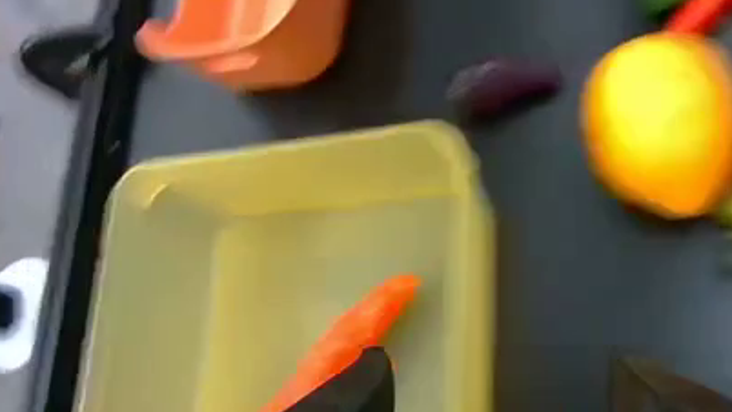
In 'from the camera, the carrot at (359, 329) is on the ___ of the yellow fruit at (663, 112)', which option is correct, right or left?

left

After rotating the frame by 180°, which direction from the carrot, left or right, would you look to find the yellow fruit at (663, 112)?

left

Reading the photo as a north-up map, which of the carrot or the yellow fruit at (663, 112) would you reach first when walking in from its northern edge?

the yellow fruit

